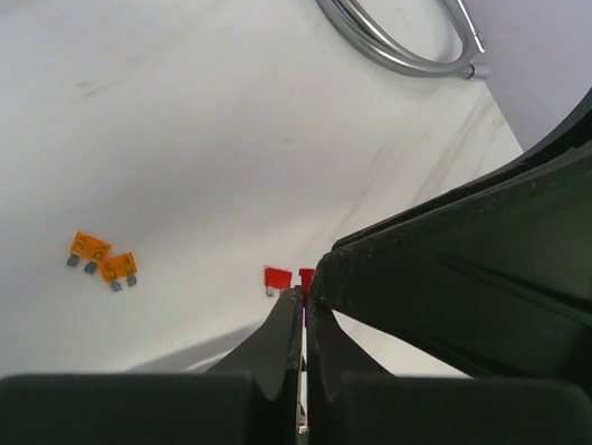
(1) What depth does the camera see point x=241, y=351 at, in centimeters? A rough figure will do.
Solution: 9 centimetres.
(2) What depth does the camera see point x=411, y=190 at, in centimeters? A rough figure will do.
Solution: It's roughly 40 centimetres from the lens.
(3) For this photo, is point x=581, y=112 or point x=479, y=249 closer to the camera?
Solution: Point x=479, y=249 is nearer.
